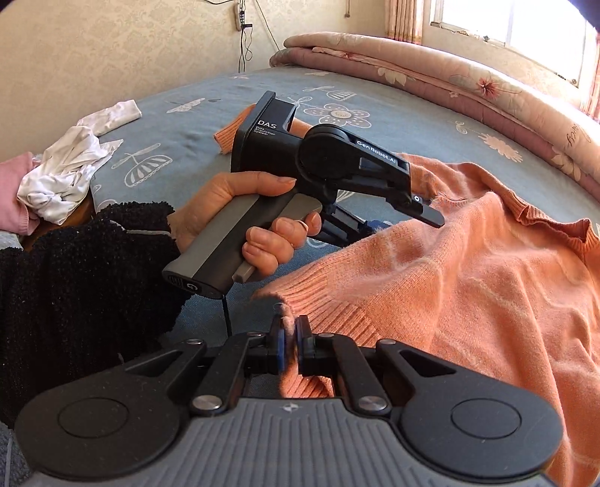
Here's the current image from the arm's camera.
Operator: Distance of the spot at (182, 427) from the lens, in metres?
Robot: I'd estimate 0.047 metres.
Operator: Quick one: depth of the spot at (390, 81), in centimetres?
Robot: Its depth is about 87.9 centimetres.
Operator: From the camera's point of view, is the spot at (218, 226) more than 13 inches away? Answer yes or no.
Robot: No.
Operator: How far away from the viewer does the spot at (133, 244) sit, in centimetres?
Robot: About 19.5 centimetres from the camera.
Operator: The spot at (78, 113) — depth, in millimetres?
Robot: The spot at (78, 113) sits about 1042 millimetres away.
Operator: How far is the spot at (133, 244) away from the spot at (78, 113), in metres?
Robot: It's about 1.546 metres.
